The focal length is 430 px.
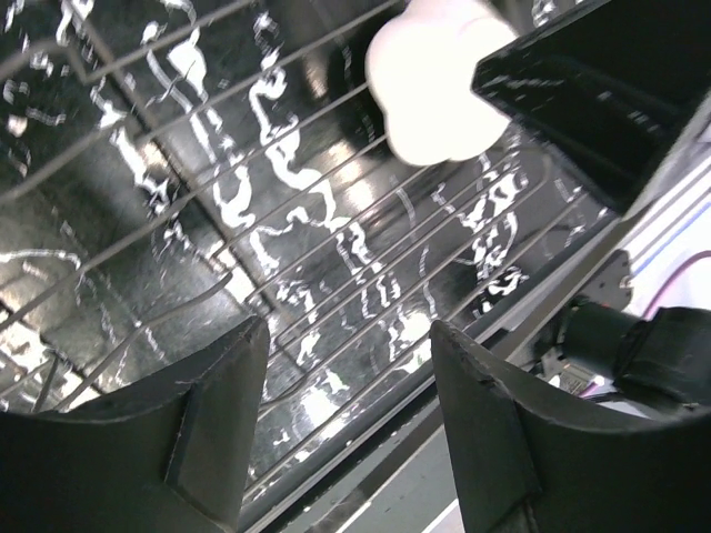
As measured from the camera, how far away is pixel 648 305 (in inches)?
19.86

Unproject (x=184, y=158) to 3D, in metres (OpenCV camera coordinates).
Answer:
(-0.088, -0.058, 0.221)

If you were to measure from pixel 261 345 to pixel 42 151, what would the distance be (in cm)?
14.5

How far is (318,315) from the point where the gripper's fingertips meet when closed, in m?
0.14

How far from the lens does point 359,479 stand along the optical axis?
339mm

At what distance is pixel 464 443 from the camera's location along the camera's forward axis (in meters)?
0.11

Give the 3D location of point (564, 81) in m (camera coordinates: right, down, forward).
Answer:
(0.063, -0.057, 0.130)

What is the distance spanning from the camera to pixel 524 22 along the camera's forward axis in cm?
31.2

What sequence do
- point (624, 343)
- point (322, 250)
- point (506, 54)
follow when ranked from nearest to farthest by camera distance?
point (506, 54) < point (322, 250) < point (624, 343)

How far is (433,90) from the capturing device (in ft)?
0.76

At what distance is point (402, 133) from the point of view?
24.7 centimetres

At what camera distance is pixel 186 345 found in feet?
0.80

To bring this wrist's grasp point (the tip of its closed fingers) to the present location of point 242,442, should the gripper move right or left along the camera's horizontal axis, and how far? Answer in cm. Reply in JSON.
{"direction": "left", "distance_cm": 2.9}

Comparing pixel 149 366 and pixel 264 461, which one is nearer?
pixel 149 366

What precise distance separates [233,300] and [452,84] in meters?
0.17

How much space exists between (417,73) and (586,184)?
0.13 m

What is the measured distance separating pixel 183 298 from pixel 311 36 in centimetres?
16.1

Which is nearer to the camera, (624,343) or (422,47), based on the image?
(422,47)

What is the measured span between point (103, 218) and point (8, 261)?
0.143 ft

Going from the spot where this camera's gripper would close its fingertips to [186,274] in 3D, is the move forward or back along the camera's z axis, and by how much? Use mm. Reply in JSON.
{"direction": "forward", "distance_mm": 86}

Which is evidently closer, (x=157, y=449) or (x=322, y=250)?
(x=157, y=449)

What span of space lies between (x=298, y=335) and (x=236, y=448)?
172 millimetres

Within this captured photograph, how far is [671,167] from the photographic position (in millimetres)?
111

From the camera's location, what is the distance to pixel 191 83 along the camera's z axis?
214mm

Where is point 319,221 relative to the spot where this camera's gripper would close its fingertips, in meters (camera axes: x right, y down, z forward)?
(-0.021, -0.050, 0.119)

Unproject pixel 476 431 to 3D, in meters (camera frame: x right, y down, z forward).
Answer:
(0.027, 0.037, 0.099)

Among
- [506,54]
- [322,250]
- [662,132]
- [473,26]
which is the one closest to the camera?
[662,132]
